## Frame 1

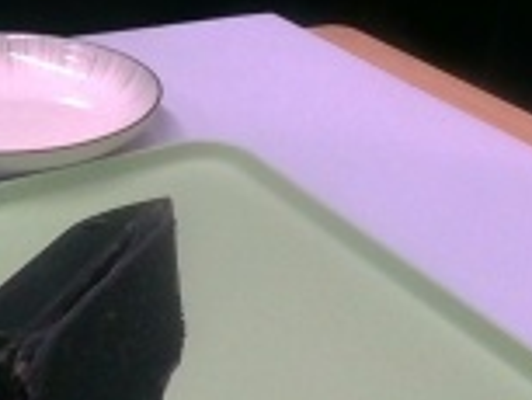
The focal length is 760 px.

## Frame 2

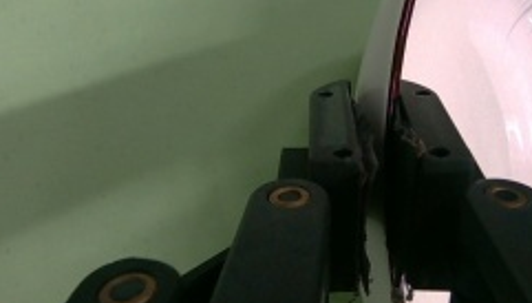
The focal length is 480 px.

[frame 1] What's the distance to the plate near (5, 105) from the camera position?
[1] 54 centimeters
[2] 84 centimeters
1
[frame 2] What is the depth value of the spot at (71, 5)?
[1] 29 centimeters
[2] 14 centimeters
2
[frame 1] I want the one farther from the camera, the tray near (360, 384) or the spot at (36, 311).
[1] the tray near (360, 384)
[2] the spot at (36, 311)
1
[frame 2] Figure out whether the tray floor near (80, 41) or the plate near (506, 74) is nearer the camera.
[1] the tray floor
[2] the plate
1
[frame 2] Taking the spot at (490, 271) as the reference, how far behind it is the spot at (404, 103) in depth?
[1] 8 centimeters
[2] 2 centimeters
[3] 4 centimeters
3
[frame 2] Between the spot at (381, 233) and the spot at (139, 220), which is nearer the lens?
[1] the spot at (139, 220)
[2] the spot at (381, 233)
2
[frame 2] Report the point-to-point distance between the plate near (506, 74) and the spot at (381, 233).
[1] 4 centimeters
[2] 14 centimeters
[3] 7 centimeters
2
